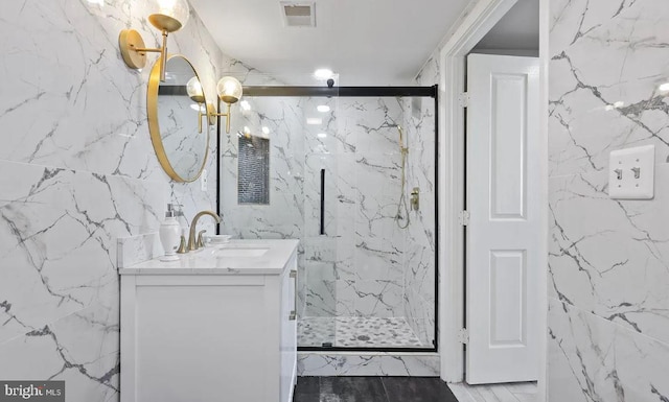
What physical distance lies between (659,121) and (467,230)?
4.82 ft

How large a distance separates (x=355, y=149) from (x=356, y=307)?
60.6 inches

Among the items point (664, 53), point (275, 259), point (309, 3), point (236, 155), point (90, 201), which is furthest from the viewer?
point (236, 155)

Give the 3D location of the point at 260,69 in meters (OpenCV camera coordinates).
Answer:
(-0.63, -1.12, 2.96)

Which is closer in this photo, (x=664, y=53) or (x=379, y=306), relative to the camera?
(x=664, y=53)

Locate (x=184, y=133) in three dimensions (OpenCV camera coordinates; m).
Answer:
(-0.81, -0.37, 1.88)

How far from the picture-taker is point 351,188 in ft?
11.2

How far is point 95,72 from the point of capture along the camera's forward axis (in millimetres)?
1173

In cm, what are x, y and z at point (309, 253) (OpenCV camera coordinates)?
(-19, 40, 264)

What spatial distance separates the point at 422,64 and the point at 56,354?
2.89 m

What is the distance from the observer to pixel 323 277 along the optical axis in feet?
8.92

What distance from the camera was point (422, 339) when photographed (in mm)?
2713

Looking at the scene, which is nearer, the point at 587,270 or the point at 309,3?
the point at 587,270

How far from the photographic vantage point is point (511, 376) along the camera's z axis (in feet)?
7.30

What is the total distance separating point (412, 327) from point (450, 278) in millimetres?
1007

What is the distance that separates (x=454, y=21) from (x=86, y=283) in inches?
91.9

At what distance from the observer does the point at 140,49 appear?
1.39 meters

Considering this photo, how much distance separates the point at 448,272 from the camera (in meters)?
2.28

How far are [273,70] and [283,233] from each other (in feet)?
4.70

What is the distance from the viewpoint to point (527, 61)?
2.22 meters

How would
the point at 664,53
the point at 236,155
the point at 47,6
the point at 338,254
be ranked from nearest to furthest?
the point at 664,53 < the point at 47,6 < the point at 236,155 < the point at 338,254

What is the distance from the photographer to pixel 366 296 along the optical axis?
342 cm

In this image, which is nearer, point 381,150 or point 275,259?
point 275,259
